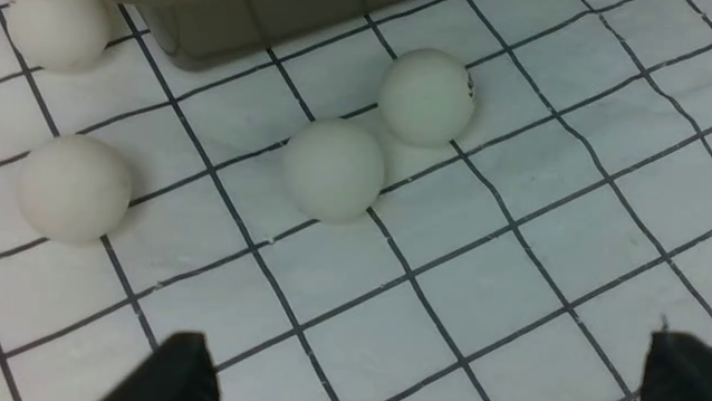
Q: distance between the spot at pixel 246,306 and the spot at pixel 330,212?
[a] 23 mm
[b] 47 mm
[b] 47 mm
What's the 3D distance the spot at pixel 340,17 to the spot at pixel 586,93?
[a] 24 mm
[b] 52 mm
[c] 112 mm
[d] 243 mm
[c] 112 mm
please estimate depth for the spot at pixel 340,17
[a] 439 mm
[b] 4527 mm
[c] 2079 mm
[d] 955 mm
[a] 439 mm
